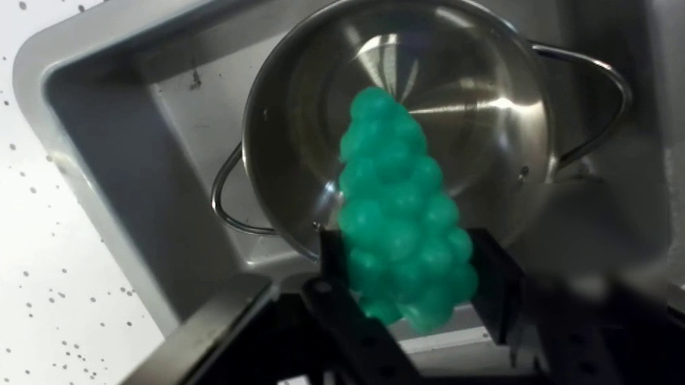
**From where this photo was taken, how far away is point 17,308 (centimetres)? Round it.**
around 27 cm

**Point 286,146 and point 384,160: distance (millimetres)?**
around 107 mm

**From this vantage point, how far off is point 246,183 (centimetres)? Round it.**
around 27 cm

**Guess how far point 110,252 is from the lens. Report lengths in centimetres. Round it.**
around 24 cm

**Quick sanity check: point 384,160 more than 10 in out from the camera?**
nope

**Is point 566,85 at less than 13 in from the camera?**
yep

